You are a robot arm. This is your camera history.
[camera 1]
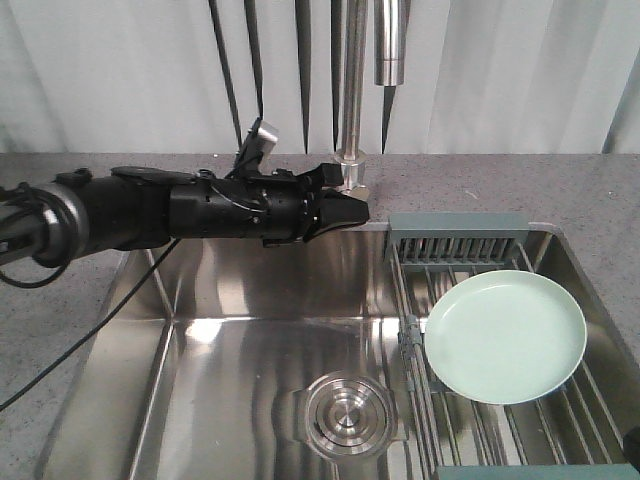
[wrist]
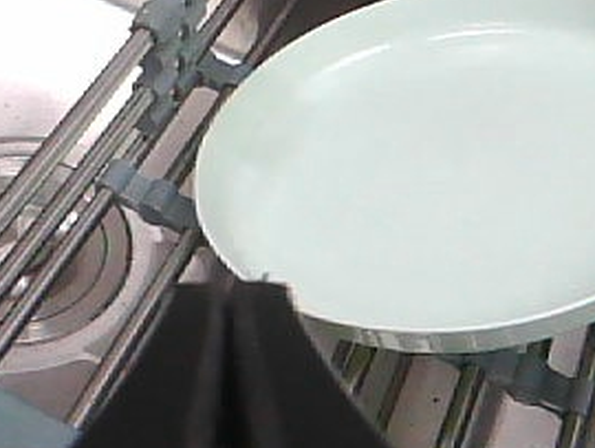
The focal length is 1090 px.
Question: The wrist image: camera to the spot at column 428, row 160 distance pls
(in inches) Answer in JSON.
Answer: {"estimate_in": 15.5}

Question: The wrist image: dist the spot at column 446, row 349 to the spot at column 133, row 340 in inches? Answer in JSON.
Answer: {"estimate_in": 4.0}

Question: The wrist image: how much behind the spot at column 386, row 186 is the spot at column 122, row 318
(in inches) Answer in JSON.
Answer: {"estimate_in": 5.4}

